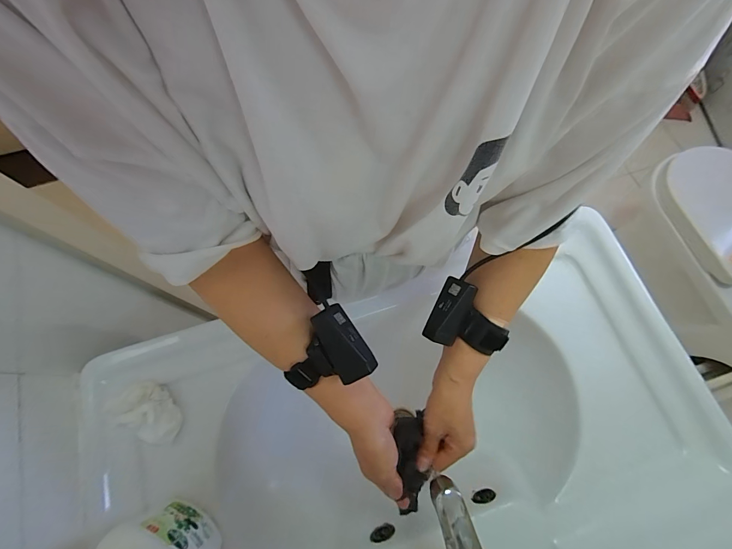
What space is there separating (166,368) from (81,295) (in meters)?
0.180

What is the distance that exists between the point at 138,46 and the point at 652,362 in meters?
0.638

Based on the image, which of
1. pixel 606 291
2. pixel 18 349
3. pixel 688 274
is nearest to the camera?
pixel 18 349

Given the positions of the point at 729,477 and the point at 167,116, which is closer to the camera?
the point at 167,116

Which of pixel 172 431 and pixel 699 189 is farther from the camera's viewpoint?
pixel 699 189

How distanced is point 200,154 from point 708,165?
1691mm

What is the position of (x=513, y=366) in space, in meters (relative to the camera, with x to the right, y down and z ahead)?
(0.230, 0.144, 0.531)

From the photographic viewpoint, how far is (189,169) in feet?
0.628

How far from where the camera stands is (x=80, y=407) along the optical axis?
44.1cm

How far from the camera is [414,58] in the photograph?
164mm

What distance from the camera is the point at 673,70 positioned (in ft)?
0.632

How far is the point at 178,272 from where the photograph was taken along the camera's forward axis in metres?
0.259

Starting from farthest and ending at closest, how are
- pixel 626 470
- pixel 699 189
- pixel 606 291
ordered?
pixel 699 189 → pixel 606 291 → pixel 626 470

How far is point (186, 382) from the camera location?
0.470m

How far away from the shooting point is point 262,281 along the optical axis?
0.985 feet

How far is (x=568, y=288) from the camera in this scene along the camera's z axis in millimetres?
531

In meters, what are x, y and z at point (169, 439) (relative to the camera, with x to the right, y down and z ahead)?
(-0.258, 0.216, 0.446)

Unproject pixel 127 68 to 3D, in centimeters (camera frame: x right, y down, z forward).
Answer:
(-10.1, -8.7, 14.4)

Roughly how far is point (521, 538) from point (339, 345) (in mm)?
361

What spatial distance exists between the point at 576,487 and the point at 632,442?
0.100m

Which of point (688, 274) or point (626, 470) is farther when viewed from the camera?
point (688, 274)

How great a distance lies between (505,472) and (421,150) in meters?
0.462

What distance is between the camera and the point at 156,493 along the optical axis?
0.416 metres
